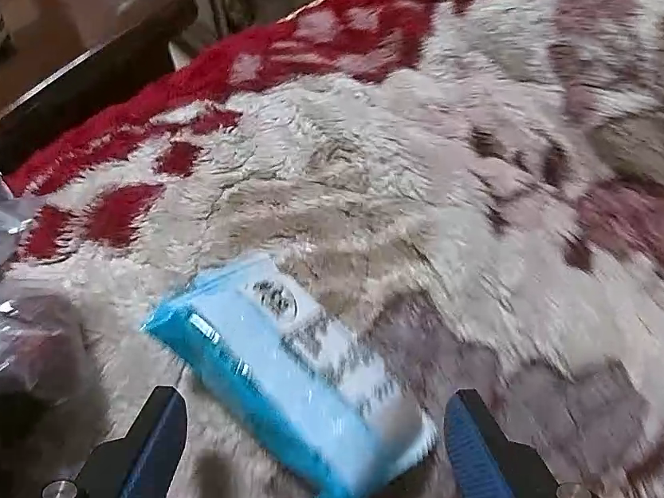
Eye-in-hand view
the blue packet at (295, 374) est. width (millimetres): 35
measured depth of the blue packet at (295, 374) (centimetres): 11.6
